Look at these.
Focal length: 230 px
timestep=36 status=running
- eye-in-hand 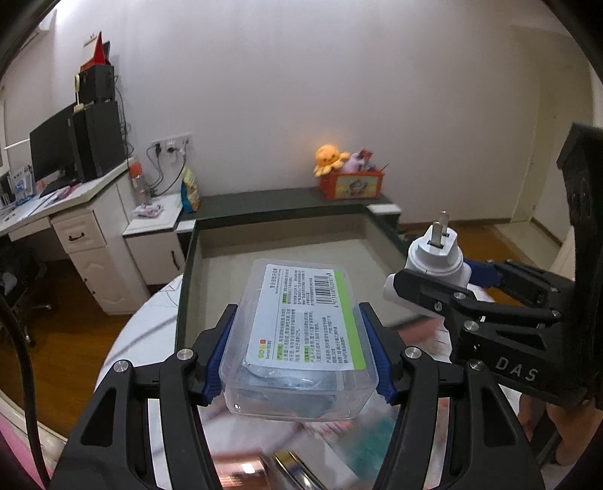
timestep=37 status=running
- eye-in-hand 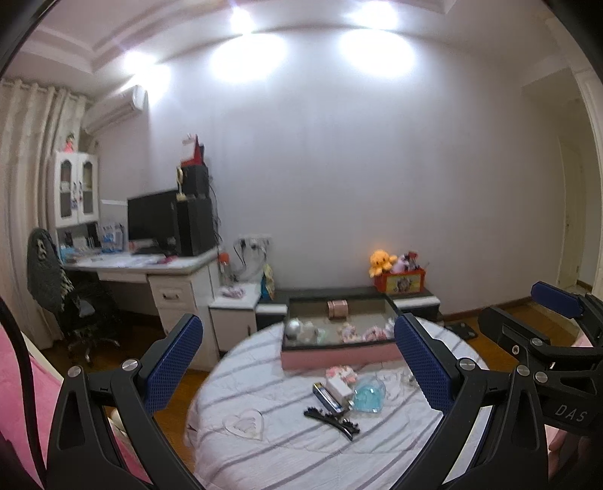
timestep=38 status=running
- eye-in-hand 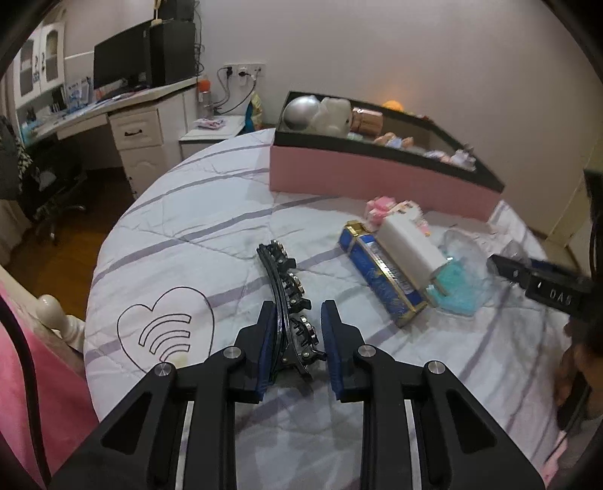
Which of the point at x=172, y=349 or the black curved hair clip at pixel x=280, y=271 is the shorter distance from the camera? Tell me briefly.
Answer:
Closer: the point at x=172, y=349
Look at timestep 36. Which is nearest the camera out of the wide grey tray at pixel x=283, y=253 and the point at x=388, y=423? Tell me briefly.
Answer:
The point at x=388, y=423 is nearer.
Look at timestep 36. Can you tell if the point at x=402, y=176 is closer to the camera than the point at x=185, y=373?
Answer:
no
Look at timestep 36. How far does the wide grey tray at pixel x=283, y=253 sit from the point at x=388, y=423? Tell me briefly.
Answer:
My estimate is 26.4cm.
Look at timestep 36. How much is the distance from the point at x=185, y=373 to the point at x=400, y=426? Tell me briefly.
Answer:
Around 7.2cm.
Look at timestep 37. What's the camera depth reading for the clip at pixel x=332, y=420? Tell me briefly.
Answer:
Depth: 26.5cm.
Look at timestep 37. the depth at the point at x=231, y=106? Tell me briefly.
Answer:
It's roughly 141.6cm from the lens.
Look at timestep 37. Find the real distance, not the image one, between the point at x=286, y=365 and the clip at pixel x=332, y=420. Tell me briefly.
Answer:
That's roughly 15.4cm.
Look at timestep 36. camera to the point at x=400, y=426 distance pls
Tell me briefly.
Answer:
Looks like 4.7cm.
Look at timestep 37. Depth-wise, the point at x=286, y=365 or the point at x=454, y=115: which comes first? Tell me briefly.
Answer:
The point at x=286, y=365 is nearer the lens.
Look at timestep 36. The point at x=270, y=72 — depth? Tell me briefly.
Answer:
I'd estimate 91.8cm.
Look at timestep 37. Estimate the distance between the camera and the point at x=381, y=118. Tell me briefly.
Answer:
Approximately 136.0cm.
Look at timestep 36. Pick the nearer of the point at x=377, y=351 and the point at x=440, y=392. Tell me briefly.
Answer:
The point at x=440, y=392 is in front.
